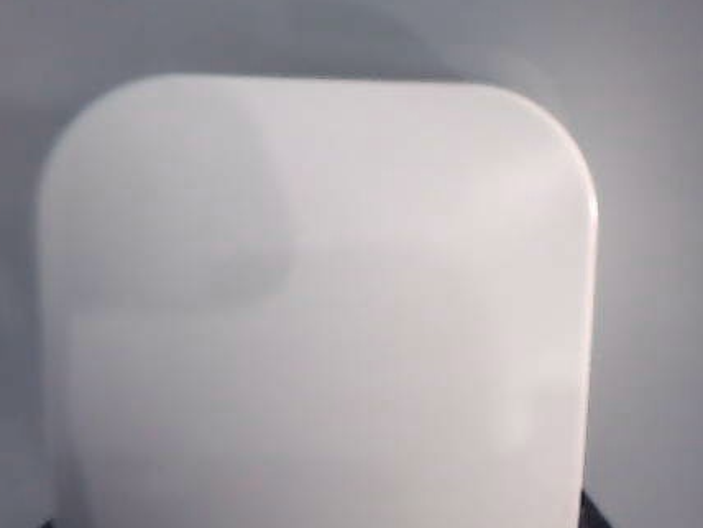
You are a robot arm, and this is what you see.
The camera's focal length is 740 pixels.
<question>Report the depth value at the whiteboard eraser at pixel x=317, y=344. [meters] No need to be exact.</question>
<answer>Somewhere near 0.09 m.</answer>
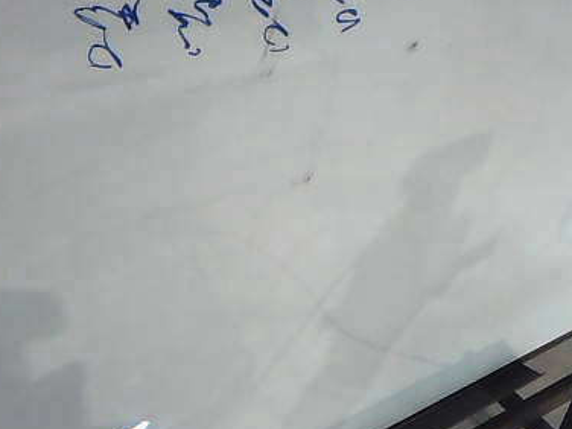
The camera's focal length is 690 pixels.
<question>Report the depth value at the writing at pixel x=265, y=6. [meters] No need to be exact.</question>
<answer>Somewhere near 0.41 m.</answer>
